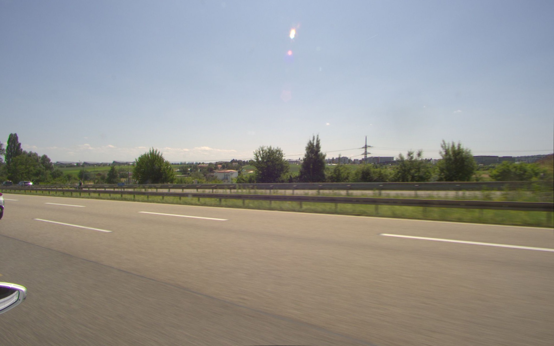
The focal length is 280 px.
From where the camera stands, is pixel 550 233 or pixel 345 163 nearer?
pixel 550 233

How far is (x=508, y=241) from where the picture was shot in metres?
7.33

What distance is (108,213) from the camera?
44.0 feet

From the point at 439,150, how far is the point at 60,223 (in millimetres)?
30979

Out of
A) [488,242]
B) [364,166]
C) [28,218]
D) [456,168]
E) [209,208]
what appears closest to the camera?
[488,242]

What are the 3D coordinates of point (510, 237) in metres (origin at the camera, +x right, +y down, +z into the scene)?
(6.46, 1.58, 7.86)

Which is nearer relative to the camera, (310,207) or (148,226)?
(148,226)

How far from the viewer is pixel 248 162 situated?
131 ft

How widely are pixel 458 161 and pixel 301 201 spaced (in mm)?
21474

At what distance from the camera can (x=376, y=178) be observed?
104 feet

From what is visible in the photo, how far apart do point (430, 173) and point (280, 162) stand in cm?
1874

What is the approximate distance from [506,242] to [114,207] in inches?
714

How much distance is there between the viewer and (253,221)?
11.0 m

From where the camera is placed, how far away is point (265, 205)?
16.4 meters

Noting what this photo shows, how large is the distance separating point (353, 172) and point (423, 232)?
2653 centimetres

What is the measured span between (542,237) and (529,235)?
40cm

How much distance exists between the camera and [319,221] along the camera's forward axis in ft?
36.1

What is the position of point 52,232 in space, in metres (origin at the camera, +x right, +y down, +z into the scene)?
(-6.74, 1.56, 8.50)

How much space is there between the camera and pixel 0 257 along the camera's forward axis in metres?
5.63

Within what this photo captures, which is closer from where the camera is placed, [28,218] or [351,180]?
[28,218]

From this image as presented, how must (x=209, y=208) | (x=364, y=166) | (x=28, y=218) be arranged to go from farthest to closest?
1. (x=364, y=166)
2. (x=209, y=208)
3. (x=28, y=218)

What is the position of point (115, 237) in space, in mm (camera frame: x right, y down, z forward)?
(-4438, 1559, 7752)

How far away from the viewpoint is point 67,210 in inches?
576
